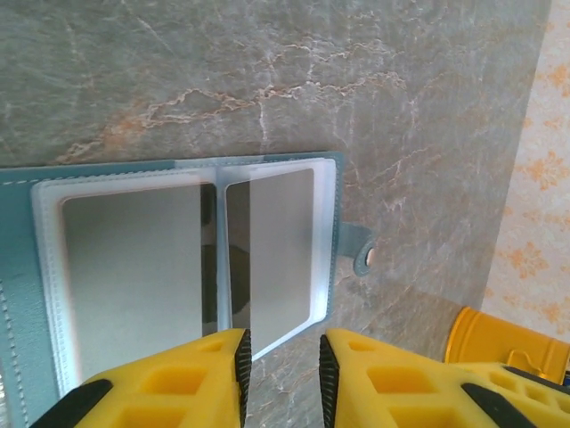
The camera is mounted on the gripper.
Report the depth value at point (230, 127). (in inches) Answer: 5.7 inches.
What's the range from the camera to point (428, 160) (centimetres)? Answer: 29.2 centimetres.
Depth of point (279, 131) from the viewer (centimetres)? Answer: 16.6 centimetres.
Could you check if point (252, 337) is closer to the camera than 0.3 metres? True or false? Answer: True.
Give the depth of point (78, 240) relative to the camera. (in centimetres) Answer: 10.4 centimetres.
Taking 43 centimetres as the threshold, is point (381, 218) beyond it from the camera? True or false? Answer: False.
